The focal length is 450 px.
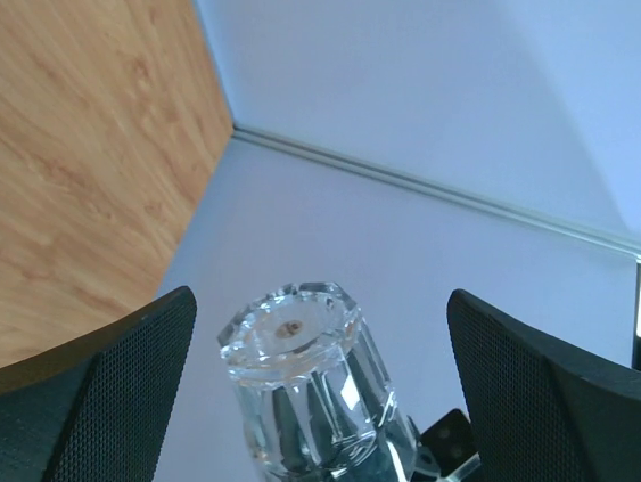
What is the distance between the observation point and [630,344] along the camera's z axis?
87.8cm

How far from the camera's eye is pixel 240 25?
0.72 metres

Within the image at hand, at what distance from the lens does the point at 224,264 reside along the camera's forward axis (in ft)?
3.10

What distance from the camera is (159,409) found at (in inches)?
4.67

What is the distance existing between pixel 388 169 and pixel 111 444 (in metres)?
0.94

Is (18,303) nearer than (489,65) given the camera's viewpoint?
Yes

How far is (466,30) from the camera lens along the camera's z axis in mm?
594

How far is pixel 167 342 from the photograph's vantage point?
0.12 meters

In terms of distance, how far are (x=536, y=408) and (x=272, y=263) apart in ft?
2.85

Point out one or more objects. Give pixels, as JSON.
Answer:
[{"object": "cup", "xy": [310, 398]}]

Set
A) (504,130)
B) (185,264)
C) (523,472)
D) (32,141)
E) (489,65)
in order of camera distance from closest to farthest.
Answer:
(523,472)
(32,141)
(489,65)
(504,130)
(185,264)

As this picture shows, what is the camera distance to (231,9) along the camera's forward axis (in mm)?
696

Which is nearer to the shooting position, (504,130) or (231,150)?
(504,130)

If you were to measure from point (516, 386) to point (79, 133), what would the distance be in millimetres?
565

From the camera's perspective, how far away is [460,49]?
2.062 ft

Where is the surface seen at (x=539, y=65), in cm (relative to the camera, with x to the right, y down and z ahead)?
(30.5, -24.5, 61.0)

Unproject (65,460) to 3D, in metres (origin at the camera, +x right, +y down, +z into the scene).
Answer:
(-0.044, 0.037, 0.076)

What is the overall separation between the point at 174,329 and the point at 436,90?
2.261 feet
